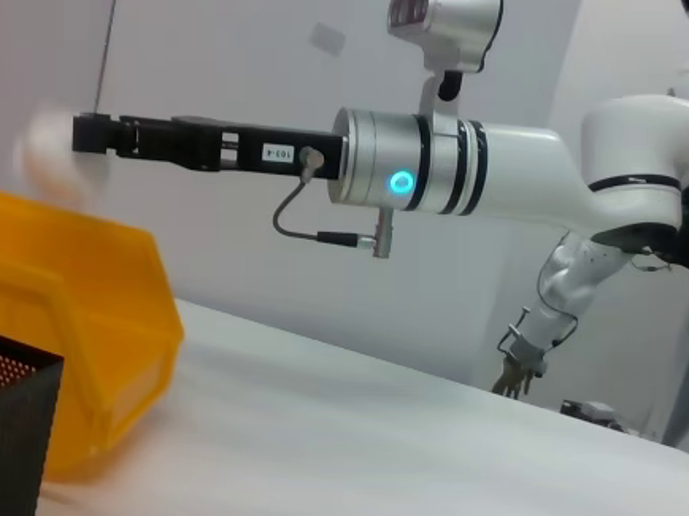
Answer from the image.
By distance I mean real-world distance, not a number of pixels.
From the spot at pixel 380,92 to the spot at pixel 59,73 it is 28.0 centimeters.
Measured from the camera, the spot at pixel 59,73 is 82.9 centimeters away.
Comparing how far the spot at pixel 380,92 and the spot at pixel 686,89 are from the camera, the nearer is the spot at pixel 380,92.
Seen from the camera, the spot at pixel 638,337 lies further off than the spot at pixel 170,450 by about 190.1 centimeters.
